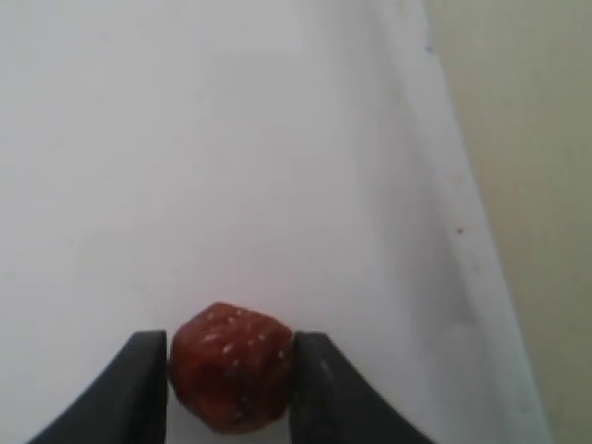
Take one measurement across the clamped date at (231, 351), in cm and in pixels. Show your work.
Physical size ≈ 2.4 cm
Endpoints: (223, 434), (236, 305)
Size in pixels = √((236 - 223)² + (434 - 305)²) = 130 px
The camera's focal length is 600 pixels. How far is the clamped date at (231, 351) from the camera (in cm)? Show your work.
Depth = focal length · physical size / size in pixels = 600 · 2.4 / 130 = 11.1 cm
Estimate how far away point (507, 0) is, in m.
0.110
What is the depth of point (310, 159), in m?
0.121
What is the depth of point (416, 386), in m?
0.128
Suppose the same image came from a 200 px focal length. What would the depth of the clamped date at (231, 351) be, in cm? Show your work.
Depth = focal length · physical size / size in pixels = 200 · 2.4 / 130 = 3.7 cm
